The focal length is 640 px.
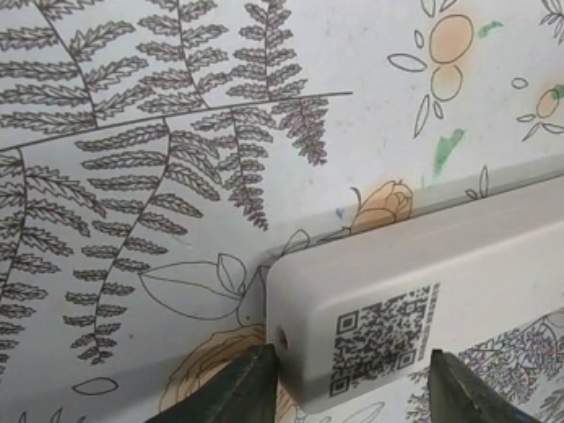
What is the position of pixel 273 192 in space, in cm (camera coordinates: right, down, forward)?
(-0.1, -0.4, 14.1)

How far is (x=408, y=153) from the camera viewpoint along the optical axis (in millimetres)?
154

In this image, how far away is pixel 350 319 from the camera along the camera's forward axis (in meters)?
0.14

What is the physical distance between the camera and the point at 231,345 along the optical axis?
0.501 feet

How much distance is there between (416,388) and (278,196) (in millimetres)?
92

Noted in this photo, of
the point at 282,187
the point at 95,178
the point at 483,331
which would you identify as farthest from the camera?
the point at 483,331

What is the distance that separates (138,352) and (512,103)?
0.365 feet

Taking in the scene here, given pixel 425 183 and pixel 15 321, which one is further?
pixel 425 183

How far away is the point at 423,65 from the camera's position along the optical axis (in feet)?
0.48

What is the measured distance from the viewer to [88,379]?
0.14m

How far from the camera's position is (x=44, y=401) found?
135mm

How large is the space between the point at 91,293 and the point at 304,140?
0.05 metres

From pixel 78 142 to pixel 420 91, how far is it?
0.248ft

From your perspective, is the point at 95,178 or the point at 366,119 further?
the point at 366,119

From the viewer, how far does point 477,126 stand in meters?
0.16

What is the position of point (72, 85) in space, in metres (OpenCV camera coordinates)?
(-0.034, -0.021, 0.113)

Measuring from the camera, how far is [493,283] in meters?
0.15

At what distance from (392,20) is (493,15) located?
0.03 meters

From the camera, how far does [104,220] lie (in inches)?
4.94

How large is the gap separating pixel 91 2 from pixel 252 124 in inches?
1.44

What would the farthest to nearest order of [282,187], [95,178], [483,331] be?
[483,331] → [282,187] → [95,178]

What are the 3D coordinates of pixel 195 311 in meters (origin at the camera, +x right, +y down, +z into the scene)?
(-0.019, 0.022, 0.144)

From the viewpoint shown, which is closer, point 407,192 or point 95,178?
point 95,178
